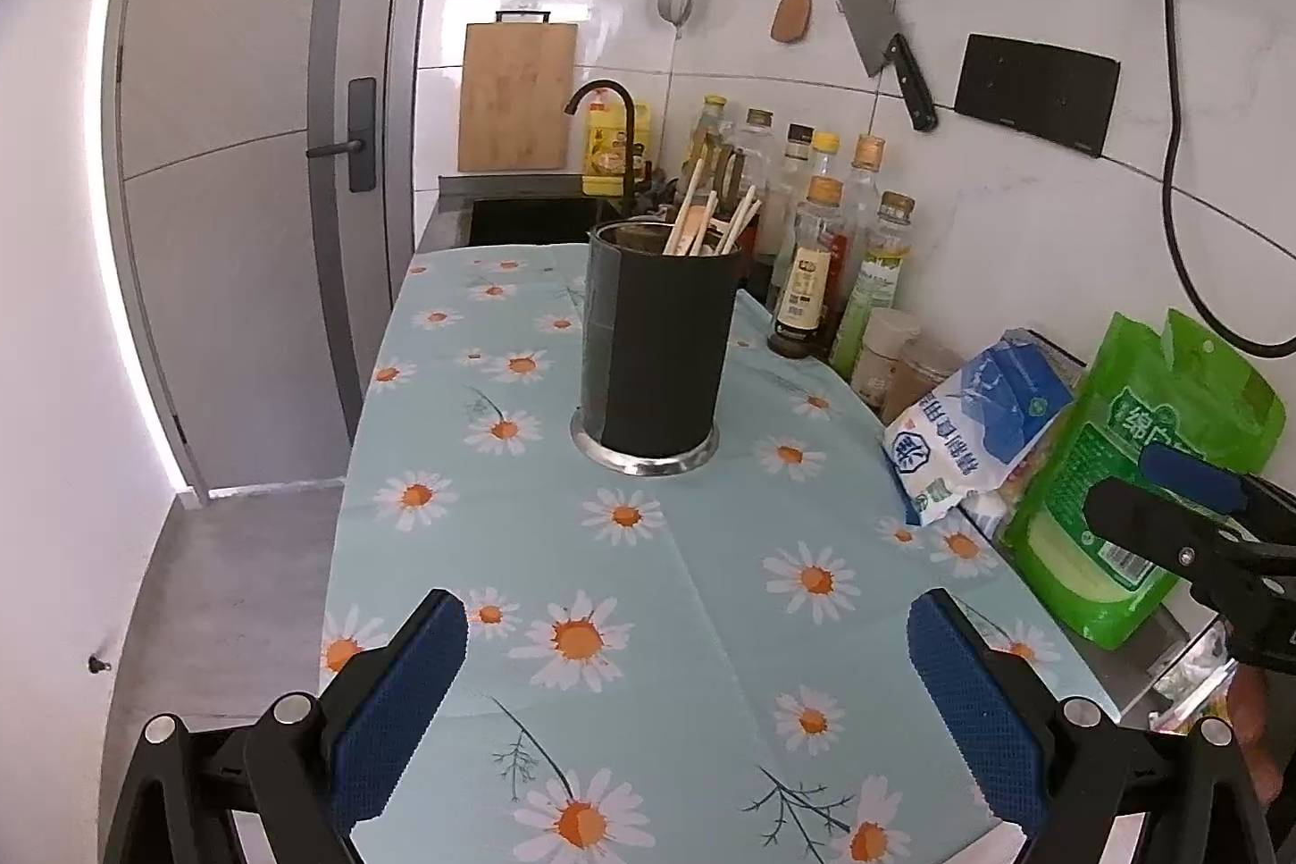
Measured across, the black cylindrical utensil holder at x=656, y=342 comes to ninety-nine millimetres.
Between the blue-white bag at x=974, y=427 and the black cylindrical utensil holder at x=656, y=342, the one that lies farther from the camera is the blue-white bag.
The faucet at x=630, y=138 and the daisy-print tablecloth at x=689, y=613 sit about one thousand sixty-seven millimetres from each other.
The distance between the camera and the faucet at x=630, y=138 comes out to one thousand fifty-three millimetres.
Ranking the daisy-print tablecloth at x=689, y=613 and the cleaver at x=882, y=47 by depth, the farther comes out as the cleaver.
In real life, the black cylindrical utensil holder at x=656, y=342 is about one hundred ninety-three millimetres long.
